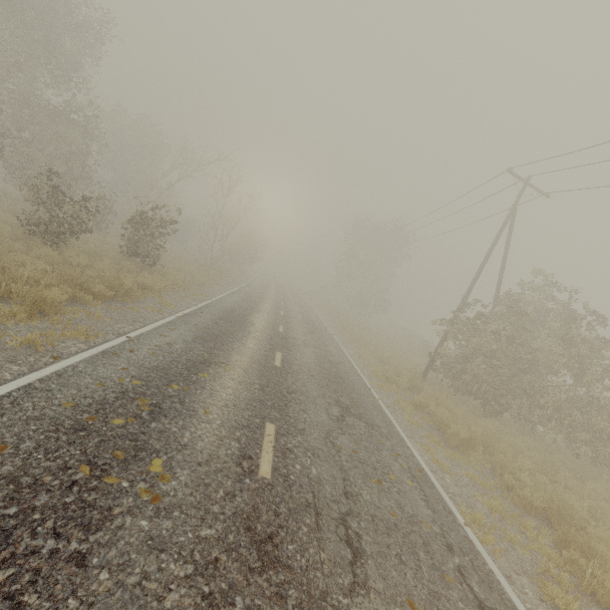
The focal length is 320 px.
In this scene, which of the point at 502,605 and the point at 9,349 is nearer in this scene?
the point at 502,605

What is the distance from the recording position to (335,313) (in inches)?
1357

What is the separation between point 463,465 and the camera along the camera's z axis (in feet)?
27.8

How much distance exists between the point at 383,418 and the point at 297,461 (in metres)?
4.60

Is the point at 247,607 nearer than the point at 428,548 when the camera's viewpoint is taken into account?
Yes

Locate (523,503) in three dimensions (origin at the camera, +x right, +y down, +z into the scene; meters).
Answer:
(5.09, 4.64, 7.53)

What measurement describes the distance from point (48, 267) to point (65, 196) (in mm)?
4576

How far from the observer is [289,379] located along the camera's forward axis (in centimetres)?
861

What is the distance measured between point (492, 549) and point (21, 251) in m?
15.3

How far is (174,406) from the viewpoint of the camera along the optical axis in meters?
5.18

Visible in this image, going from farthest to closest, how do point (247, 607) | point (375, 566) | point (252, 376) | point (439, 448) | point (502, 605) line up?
1. point (439, 448)
2. point (252, 376)
3. point (502, 605)
4. point (375, 566)
5. point (247, 607)

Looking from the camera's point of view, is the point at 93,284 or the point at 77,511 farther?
the point at 93,284

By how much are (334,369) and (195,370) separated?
6.11m

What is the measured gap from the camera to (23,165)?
65.1ft

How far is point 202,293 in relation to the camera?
16.4 meters

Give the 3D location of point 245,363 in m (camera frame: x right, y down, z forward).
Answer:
(-1.58, 1.55, 8.45)

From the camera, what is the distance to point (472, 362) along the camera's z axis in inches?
620

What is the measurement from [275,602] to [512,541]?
5.28 metres

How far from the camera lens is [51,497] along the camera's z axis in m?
2.93

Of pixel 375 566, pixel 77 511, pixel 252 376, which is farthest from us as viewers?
pixel 252 376

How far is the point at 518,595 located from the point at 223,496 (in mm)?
4411

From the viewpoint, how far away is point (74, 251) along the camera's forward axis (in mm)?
11953
